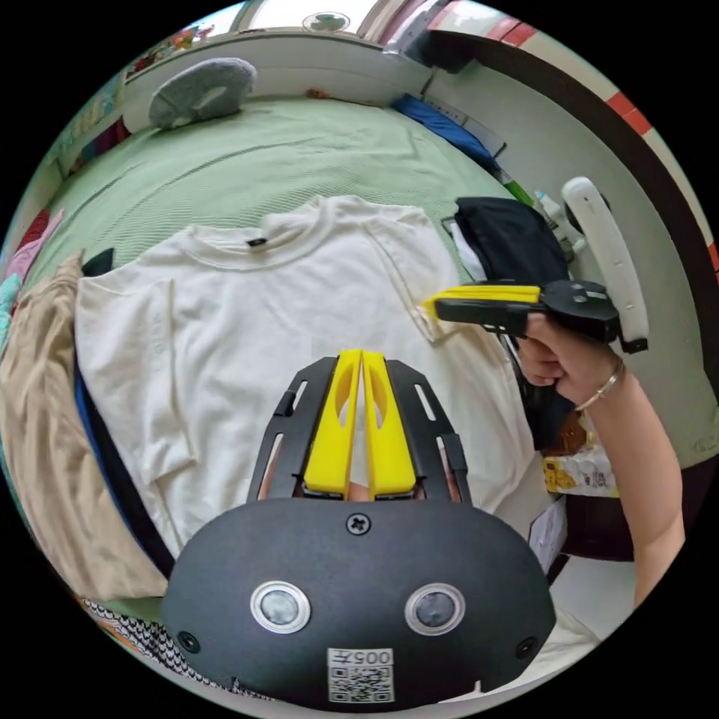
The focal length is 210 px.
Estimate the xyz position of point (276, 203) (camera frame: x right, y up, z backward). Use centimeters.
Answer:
(-14.3, 26.9, -27.4)

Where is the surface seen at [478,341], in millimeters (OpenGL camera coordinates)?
(197, 38, -323)

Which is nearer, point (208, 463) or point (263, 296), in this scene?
point (208, 463)

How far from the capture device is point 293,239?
0.838ft

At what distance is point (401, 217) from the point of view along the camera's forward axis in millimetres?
348

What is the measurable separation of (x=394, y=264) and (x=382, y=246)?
1.57 inches

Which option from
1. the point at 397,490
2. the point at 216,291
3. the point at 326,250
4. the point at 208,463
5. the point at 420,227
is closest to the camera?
the point at 397,490

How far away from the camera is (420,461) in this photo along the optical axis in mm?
68

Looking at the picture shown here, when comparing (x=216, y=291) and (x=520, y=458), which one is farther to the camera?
(x=520, y=458)

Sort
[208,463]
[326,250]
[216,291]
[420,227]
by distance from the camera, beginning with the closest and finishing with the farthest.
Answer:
[208,463], [216,291], [326,250], [420,227]

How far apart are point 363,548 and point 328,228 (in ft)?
1.15

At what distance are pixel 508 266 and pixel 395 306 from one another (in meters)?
0.23

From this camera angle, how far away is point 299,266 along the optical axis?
25.7 centimetres

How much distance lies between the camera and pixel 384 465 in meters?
0.07

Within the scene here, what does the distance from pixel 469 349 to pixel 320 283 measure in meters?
0.25

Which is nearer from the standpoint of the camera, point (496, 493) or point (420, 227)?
point (496, 493)

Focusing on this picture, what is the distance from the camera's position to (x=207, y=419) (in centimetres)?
18.6

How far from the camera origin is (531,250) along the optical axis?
303 mm

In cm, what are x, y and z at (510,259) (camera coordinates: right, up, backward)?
(26.4, 18.7, -29.2)

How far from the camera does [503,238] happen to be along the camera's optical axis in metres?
0.29

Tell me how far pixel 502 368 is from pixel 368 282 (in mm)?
275

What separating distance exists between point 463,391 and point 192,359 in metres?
0.36

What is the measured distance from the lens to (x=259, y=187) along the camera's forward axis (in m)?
0.28
